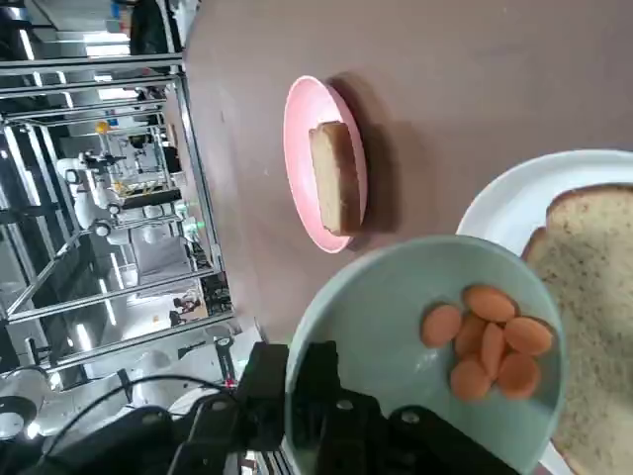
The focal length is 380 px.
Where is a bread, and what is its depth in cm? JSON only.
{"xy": [330, 141], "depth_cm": 32.6}
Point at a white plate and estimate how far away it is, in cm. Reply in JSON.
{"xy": [504, 215], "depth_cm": 22.5}
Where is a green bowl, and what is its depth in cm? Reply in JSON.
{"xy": [368, 309], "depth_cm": 16.9}
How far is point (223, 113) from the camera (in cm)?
101.9
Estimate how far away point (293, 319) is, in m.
0.810
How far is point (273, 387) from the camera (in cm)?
11.5
